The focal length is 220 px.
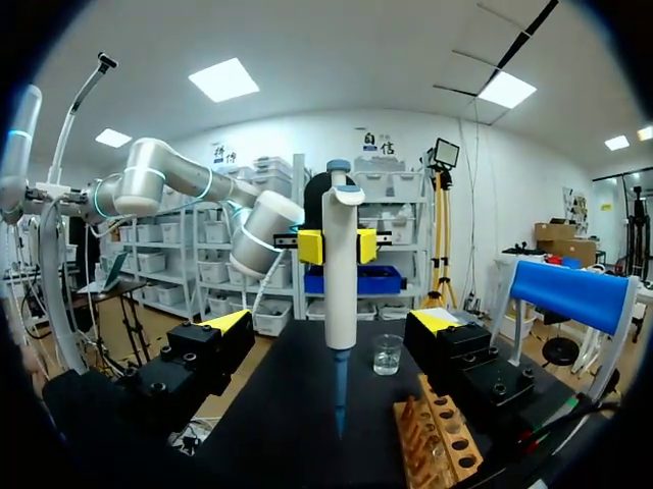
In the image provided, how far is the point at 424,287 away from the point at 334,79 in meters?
2.259

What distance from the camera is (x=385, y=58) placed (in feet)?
4.553

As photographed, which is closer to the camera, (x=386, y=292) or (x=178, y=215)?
(x=386, y=292)

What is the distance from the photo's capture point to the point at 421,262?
2.194m

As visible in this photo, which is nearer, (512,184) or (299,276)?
(299,276)

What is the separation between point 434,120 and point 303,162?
1836 mm

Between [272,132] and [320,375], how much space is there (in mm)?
2712

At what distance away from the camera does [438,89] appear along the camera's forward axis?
1.724 m

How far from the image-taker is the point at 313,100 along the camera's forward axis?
2.162 meters

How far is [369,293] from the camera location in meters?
1.785

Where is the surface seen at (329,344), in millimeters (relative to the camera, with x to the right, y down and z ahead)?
(-2, 84, 155)

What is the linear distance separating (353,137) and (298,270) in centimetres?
166.0

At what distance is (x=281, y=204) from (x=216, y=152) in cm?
280.7

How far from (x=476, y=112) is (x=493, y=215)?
1.394 meters

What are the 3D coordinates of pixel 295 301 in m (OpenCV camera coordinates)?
(-0.328, 0.578, 1.907)

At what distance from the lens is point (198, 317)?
7.152ft

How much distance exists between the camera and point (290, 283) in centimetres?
207.7

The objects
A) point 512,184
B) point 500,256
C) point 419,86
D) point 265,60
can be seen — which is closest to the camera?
point 265,60

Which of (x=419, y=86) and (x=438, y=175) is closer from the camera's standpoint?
(x=438, y=175)

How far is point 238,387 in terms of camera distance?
3.739ft

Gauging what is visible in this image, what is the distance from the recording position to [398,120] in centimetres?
230.5

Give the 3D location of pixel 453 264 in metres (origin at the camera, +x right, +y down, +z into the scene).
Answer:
(1.466, 0.312, 2.270)

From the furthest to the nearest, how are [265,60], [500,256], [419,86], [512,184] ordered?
[512,184] → [500,256] → [419,86] → [265,60]
